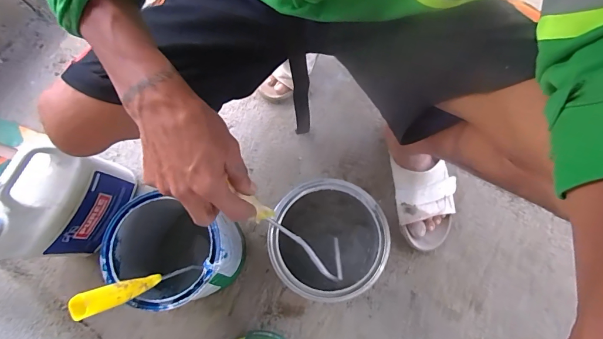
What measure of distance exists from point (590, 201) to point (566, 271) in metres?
0.609

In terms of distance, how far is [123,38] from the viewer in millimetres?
273

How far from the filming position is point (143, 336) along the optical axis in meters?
0.644

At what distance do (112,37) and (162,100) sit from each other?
0.060 m

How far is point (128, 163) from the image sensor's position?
72.2 cm

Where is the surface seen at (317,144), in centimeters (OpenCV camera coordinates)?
(3.2, -5.2, 72.4)

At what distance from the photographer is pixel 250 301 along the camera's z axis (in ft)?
2.162

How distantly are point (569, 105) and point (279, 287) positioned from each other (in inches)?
22.12

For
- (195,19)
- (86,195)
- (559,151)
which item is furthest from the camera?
(86,195)

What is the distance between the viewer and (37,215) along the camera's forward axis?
50.8 centimetres

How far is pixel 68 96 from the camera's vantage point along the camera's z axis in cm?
42.9

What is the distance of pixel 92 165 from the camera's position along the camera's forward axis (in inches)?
21.73

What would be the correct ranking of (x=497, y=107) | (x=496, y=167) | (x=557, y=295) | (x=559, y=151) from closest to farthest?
(x=559, y=151) < (x=497, y=107) < (x=496, y=167) < (x=557, y=295)

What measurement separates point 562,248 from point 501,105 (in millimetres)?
515

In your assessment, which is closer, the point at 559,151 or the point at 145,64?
the point at 559,151

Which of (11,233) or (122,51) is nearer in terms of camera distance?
(122,51)

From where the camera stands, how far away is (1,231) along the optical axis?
18.76 inches

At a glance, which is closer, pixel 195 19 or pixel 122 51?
pixel 122 51

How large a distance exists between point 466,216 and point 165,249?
0.573 metres

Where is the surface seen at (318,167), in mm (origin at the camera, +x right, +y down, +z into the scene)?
(34, -4, 710)

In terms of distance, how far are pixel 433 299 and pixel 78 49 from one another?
924 millimetres

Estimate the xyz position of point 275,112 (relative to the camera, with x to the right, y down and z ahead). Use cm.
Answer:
(-5.4, -12.1, 73.8)

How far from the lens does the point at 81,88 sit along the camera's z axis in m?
0.431
